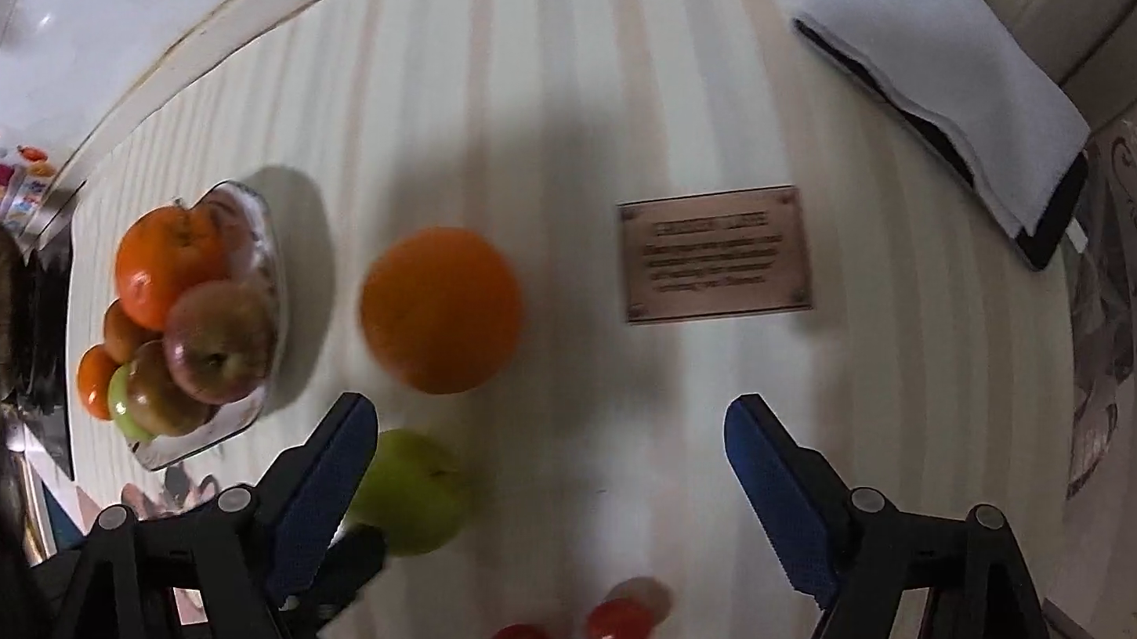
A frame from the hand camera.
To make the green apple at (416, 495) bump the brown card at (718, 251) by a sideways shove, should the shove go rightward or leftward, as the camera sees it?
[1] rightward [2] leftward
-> 1
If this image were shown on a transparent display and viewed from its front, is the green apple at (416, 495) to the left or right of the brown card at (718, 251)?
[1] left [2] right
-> 1
